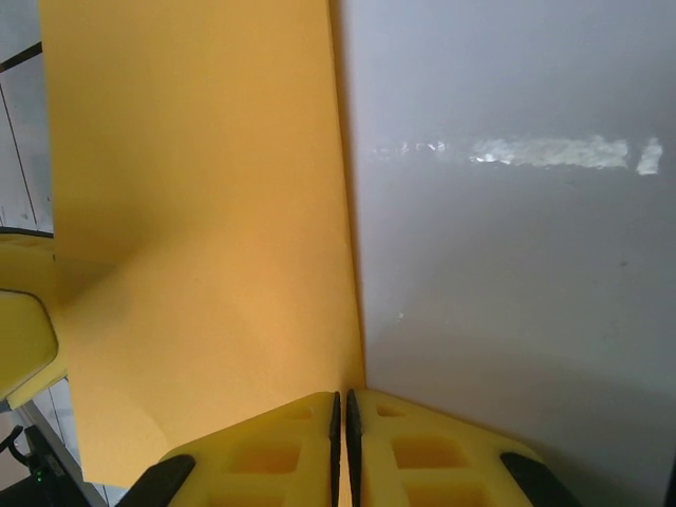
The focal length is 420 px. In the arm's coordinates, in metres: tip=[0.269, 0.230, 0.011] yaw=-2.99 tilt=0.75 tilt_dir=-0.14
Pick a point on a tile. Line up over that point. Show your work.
Tile: at (22, 81)
Going straight down, the gripper lands at: (346, 412)
Error right in the picture ≈ -0.198 m
Error up in the picture ≈ 0.091 m
Picture right, in the arm's axes = (cos(yaw), sin(yaw)) = (cos(-2.99), sin(-2.99)) = (-0.989, -0.151)
Picture up, in the arm's axes = (-sin(yaw), cos(yaw)) = (0.151, -0.989)
Move = error right × picture right + error up × picture up = -0.198 × (-0.989, -0.151) + 0.091 × (0.151, -0.989) = (0.210, -0.060) m
Goal = tip + move = (0.269, 0.230) + (0.210, -0.060) = (0.479, 0.170) m
Length of the move = √(0.210² + (-0.060)²) = 0.218 m
Lined up before the move (within 0.02 m)? 0.218 ≥ 0.02, so no
